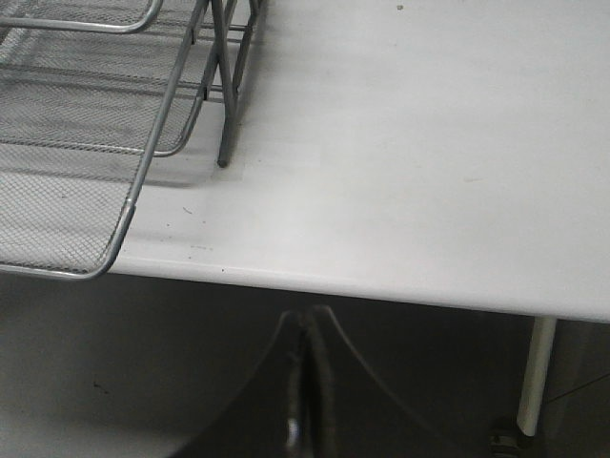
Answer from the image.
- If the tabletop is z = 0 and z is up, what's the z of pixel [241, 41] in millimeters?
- It's 17 millimeters up.
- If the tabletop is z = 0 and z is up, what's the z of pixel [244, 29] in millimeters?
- It's 17 millimeters up.
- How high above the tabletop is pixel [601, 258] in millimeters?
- It's 0 millimeters up.
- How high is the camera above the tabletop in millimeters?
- The camera is at 366 millimeters.
